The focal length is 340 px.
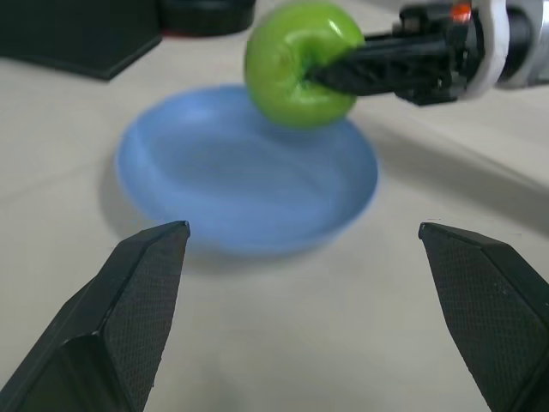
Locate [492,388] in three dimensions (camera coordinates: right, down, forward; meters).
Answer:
(0.045, 0.038, 0.069)

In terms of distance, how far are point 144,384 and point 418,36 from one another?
231mm

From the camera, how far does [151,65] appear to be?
0.389 meters

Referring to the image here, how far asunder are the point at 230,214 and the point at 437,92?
153 mm

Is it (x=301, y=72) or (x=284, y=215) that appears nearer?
(x=301, y=72)

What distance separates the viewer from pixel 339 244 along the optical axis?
220 mm

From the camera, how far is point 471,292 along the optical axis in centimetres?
7.7

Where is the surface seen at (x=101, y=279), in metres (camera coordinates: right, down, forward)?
(-0.034, 0.014, 0.066)

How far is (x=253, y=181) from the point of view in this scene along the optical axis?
258 mm

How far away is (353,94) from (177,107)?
0.540 feet

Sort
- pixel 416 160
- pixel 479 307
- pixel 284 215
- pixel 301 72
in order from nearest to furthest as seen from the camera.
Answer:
pixel 479 307 → pixel 301 72 → pixel 284 215 → pixel 416 160

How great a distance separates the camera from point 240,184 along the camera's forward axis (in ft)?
0.834

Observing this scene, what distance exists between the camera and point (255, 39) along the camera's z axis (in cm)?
19.7

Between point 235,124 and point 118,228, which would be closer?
point 118,228

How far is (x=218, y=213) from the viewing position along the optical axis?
0.758ft

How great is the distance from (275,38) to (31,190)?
0.196 metres

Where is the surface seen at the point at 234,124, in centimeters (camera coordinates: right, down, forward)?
(-3.5, -7.3, 30.3)

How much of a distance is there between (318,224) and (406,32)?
13.5 cm

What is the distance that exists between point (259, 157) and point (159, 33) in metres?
0.271

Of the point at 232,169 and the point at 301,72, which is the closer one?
the point at 301,72

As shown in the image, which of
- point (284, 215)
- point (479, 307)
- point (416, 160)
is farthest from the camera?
point (416, 160)

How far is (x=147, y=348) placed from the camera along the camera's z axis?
0.229ft

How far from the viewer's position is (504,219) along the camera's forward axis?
25.3 cm
